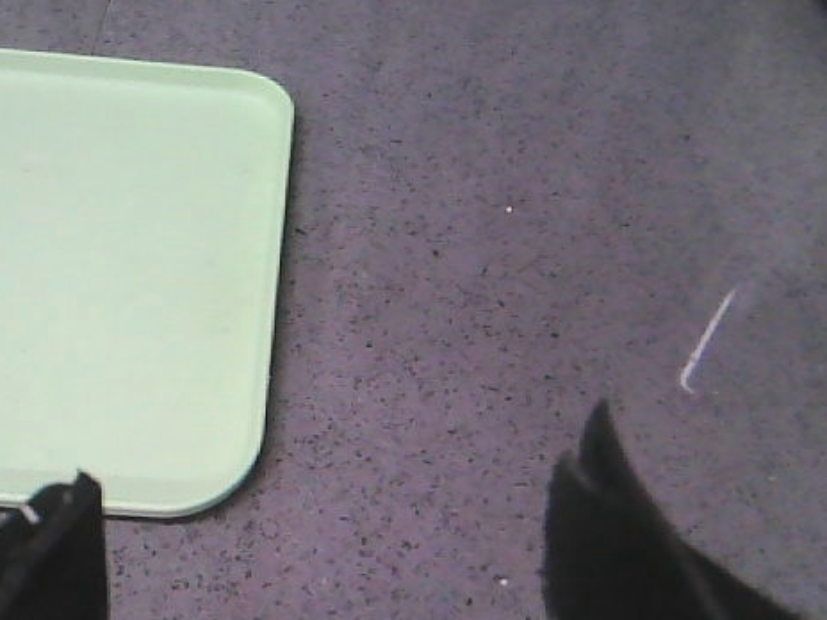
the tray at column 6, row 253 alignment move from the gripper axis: left 135 millimeters and down 47 millimeters
